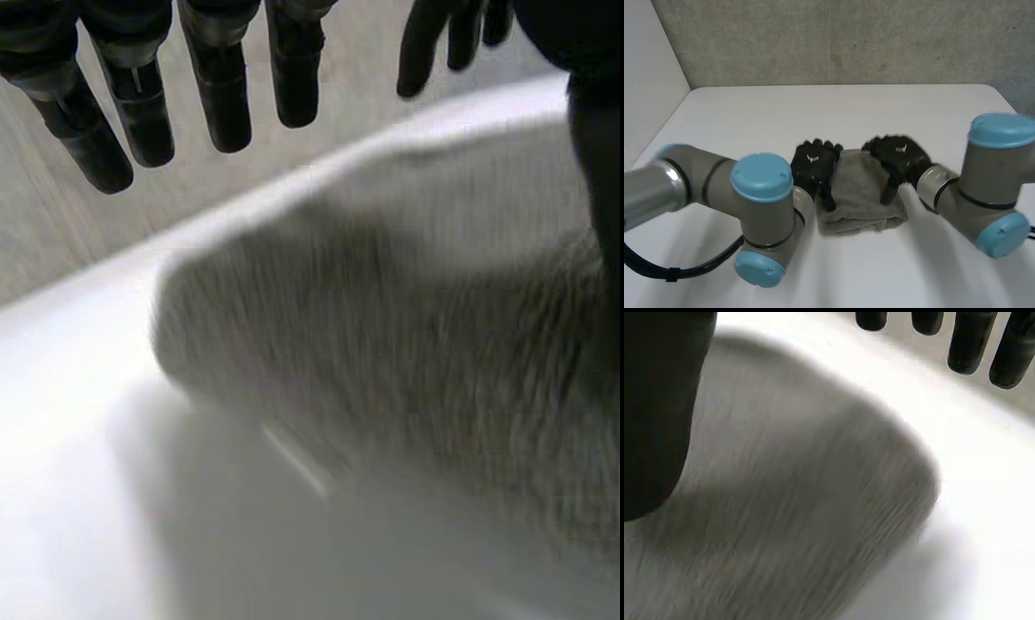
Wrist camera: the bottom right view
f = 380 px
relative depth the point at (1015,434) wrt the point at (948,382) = -11 cm
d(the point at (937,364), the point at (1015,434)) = 24 cm
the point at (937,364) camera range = 67 cm
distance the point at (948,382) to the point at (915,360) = 8 cm
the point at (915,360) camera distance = 65 cm
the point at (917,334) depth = 70 cm
